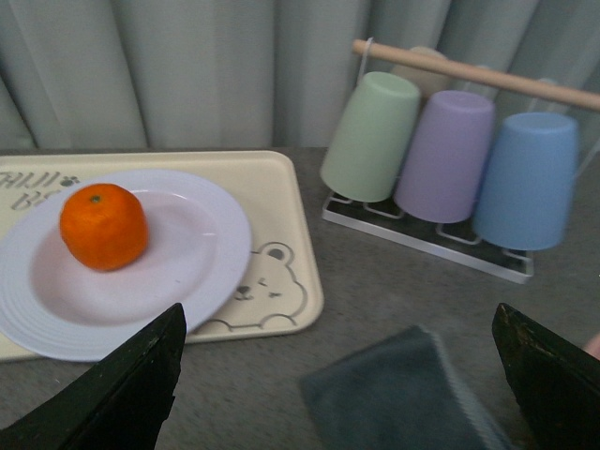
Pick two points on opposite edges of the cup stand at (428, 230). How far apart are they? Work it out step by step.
True size ≈ 23.9 cm
Edges: (327, 197), (533, 265)
Size in the image = sqrt((533 - 327)^2 + (265 - 197)^2) = 217 px
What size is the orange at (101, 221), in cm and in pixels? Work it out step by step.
True size ≈ 7.7 cm
Edges: (84, 187), (123, 265)
Size in the image = sqrt((123 - 84)^2 + (265 - 187)^2) = 87 px
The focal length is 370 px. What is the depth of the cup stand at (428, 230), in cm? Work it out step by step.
Depth = focal length * true size / size in the image = 370 * 23.9 / 217 = 40.8 cm
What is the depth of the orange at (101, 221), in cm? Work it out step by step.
Depth = focal length * true size / size in the image = 370 * 7.7 / 87 = 32.7 cm
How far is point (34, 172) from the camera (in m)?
0.46
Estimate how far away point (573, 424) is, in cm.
7.5
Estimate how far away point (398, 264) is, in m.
0.40
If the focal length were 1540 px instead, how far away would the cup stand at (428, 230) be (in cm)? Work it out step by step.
Depth = focal length * true size / size in the image = 1540 * 23.9 / 217 = 169.6 cm
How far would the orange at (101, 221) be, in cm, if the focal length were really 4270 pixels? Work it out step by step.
Depth = focal length * true size / size in the image = 4270 * 7.7 / 87 = 377.9 cm
